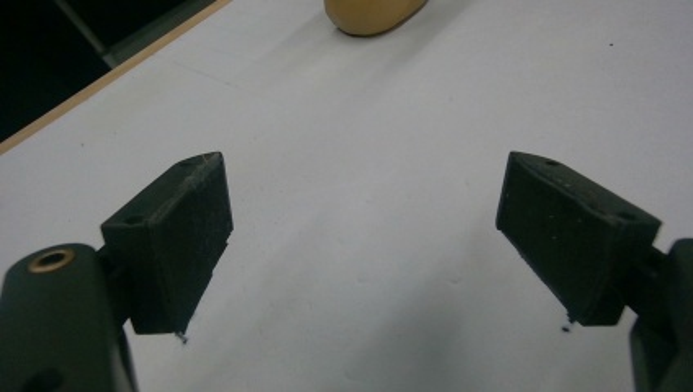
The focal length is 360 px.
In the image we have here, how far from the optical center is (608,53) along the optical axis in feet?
0.608

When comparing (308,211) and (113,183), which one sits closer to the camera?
(308,211)

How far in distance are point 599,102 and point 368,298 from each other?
0.467 ft

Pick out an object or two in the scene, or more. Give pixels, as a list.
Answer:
- pot [371, 15]

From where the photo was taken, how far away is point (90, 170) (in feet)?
0.847

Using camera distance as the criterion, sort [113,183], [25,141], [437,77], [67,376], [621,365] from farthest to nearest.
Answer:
[25,141] → [113,183] → [437,77] → [621,365] → [67,376]

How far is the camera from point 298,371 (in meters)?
0.129

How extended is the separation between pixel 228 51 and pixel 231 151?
0.147 m

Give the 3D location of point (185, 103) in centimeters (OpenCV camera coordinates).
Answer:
(-12.9, -7.4, 28.2)

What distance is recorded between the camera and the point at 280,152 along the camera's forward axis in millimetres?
210

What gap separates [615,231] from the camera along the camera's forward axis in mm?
67

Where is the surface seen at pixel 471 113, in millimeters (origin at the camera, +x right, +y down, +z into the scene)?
(66, -44, 186)

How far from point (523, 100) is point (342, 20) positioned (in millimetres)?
147

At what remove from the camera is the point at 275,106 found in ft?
0.795

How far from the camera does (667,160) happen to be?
0.458ft

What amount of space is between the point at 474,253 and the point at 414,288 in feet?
0.089

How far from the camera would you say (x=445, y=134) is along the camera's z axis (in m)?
0.182

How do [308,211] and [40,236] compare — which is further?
[40,236]
